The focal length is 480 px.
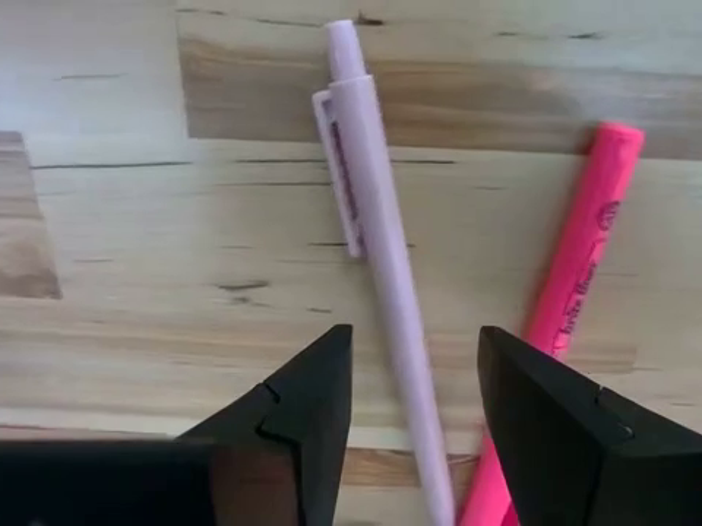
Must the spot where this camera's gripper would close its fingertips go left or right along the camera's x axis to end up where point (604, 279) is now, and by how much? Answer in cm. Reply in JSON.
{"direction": "right", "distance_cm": 4.6}

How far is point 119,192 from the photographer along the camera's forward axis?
0.386 ft

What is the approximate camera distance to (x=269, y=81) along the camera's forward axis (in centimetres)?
10.5

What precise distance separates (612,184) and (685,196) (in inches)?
0.81

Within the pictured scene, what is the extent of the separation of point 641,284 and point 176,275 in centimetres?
11.8

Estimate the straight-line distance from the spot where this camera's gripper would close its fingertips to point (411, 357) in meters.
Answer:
0.016

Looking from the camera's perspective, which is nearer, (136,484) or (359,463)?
(136,484)

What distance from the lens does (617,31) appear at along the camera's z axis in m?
0.093

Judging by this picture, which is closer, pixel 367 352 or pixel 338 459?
pixel 338 459

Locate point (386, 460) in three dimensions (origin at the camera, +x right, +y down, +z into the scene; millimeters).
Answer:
(11, 60, 141)

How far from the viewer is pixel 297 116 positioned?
107mm

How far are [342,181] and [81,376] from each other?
0.096 m

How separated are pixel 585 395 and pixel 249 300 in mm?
84

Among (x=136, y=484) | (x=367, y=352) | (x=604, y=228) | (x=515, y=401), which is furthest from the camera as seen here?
(x=367, y=352)

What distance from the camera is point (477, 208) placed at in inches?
4.33

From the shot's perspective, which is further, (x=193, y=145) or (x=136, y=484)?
(x=193, y=145)

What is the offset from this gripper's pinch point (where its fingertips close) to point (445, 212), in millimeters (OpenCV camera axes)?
(5, -32, 3)

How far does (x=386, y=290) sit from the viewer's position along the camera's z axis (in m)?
0.117

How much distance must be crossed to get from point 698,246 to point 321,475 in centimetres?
10.2

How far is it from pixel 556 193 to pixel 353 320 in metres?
0.059

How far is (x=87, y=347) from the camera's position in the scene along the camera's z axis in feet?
0.446

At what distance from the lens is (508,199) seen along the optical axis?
108 millimetres

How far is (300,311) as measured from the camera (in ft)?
0.410

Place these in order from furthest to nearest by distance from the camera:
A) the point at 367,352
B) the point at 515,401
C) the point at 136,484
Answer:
the point at 367,352 > the point at 515,401 > the point at 136,484

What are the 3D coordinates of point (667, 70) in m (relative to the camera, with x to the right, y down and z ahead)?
(0.067, -0.041, 0.095)

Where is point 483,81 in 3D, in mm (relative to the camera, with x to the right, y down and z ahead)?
(28, -39, 100)

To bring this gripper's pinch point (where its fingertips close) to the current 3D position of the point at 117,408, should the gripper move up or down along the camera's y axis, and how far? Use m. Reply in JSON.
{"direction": "down", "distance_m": 0.023}
